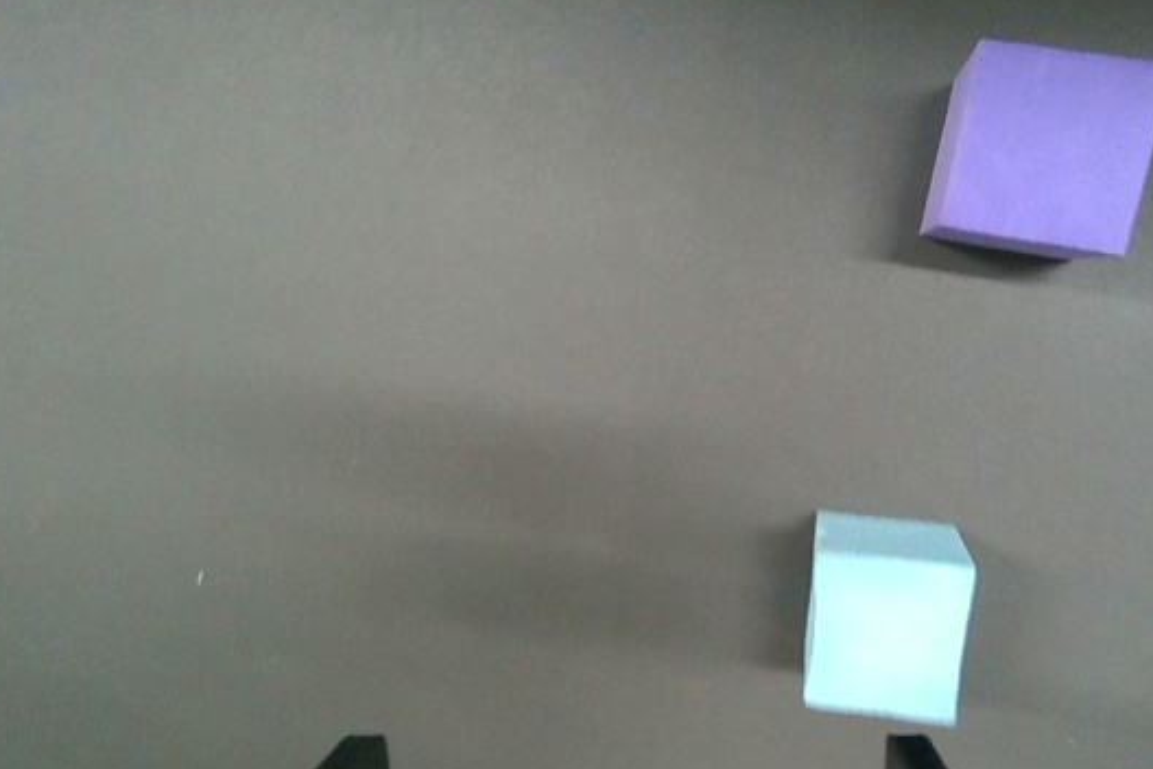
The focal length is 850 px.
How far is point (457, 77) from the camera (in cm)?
36.2
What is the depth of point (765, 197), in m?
0.35
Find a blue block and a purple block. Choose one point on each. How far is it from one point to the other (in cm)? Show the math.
Blue block: at (892, 617), depth: about 31.7 cm
Purple block: at (1049, 147), depth: about 27.9 cm
Offset across the image: about 16.8 cm
Depth offset = 31.7 - 27.9 = 3.8 cm
Distance = sqrt(offset across the image^2 + depth offset^2) = sqrt(16.8^2 + 3.8^2) = 17.2 cm
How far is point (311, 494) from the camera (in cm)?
41.5
